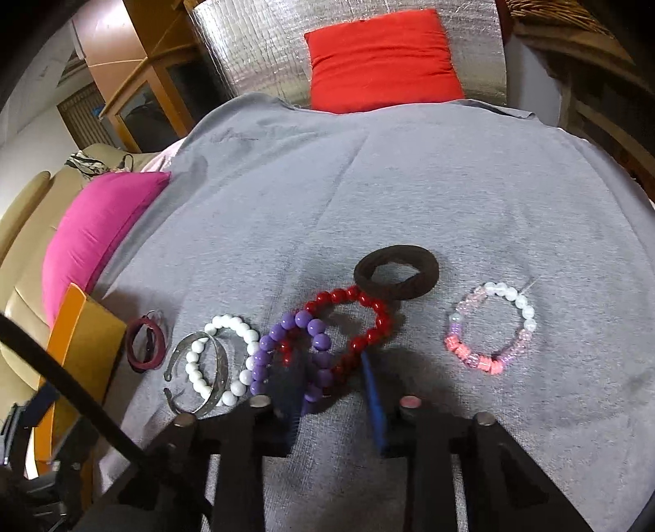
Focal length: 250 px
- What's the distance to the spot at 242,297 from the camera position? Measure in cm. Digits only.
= 18.1
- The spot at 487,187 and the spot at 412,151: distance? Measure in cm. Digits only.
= 10.5
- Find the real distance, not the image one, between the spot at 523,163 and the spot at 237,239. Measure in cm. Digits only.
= 32.2
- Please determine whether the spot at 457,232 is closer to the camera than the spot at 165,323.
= yes
